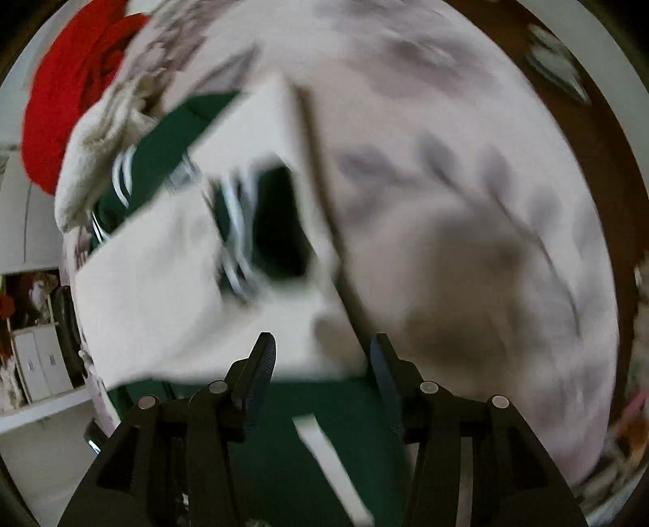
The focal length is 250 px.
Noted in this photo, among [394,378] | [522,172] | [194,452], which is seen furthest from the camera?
[522,172]

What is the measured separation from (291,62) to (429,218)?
226mm

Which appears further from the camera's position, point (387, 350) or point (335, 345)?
point (335, 345)

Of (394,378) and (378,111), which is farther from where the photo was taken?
(378,111)

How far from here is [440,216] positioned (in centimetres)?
16.6

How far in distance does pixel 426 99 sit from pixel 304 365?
243 mm

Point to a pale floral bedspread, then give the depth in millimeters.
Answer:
(466, 202), 158 millimeters

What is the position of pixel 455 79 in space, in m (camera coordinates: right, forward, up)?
(0.119, 0.148, 0.175)

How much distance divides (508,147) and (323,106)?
166 millimetres

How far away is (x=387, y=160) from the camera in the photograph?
0.580 ft

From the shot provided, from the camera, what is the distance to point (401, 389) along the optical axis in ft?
0.251

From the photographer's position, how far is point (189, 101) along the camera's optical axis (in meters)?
0.215

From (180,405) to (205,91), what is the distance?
1.217 feet

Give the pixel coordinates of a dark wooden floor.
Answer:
(600, 133)

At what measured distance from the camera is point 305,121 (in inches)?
7.84

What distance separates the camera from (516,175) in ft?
0.464

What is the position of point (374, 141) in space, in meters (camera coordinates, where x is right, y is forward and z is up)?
(0.042, 0.180, 0.108)

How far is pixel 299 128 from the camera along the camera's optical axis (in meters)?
0.180

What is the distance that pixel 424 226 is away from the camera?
6.71 inches
